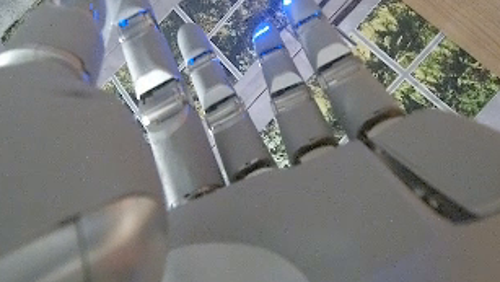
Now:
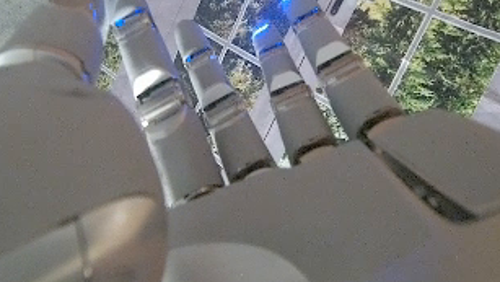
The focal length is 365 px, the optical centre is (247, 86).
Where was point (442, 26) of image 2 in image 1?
[410, 91]
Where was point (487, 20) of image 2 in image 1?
[452, 99]
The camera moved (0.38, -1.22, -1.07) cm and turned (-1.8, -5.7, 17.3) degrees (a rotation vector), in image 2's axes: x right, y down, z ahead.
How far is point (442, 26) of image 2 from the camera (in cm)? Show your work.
Match in image 1: (410, 91)
Lens distortion: small, but non-square pixels can throw off triangulation
Estimated depth ≈ 57.3 cm
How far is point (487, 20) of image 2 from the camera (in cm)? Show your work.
Match in image 1: (452, 99)
Lens distortion: small
With the camera's turn undone = (452, 99) rotated by (1.8, 5.7, -17.3) degrees = (495, 17)
Shift in x = 495 - 487 = 8 px, too small to triangulate
Estimated depth ≈ 54.5 cm
